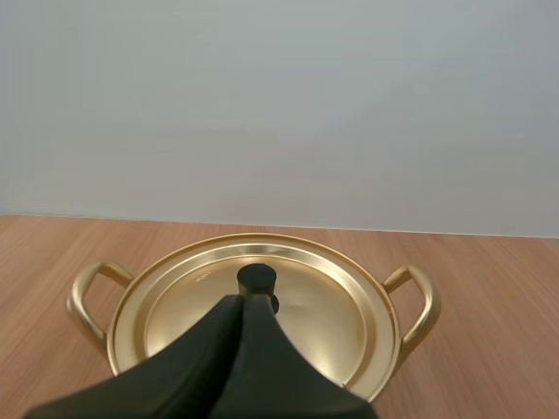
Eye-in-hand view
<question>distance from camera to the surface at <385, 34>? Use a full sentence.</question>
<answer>The range from the camera to the surface at <385, 34> is 34.6 cm.</answer>
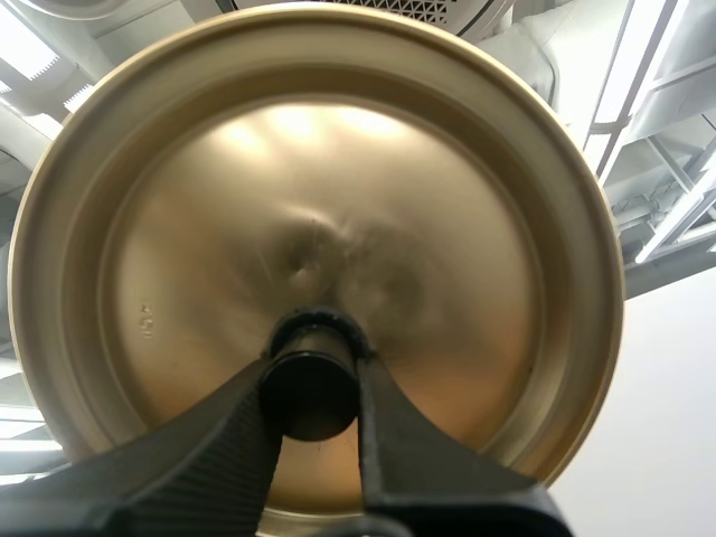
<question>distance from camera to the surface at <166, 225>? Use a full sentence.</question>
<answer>The range from the camera to the surface at <166, 225> is 15.7 cm.</answer>
